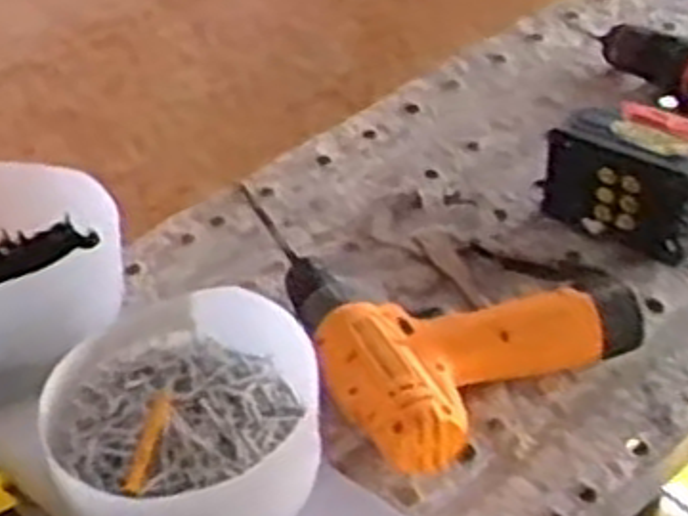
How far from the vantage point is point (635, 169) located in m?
0.910

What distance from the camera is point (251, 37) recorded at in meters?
1.231

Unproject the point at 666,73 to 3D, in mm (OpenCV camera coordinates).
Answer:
(265, -153, 1089)

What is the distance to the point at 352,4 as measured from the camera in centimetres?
133.2

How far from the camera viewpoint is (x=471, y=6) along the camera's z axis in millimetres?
1484

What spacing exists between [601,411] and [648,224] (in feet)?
0.464

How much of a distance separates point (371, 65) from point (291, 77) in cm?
12.3

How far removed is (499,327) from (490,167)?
0.748 ft

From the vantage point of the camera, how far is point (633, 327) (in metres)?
0.848

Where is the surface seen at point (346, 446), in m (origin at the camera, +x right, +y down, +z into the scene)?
(0.001, 0.117, 0.819)

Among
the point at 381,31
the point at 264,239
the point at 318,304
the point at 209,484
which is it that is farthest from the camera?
the point at 381,31

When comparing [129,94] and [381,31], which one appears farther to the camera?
[381,31]

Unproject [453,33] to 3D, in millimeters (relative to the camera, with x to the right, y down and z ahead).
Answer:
(125, -257, 1481)

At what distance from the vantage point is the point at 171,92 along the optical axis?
3.880 ft

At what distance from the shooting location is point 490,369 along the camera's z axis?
33.07 inches

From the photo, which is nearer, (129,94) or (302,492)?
(302,492)

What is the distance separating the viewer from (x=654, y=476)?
2.631 ft

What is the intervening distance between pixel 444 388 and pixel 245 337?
122 millimetres

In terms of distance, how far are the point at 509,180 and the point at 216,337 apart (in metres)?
0.325

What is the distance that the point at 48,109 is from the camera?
1.096m

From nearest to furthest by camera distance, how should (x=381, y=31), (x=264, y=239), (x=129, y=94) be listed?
(x=264, y=239) < (x=129, y=94) < (x=381, y=31)

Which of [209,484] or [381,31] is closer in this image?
[209,484]

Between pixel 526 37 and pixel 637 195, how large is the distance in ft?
1.041
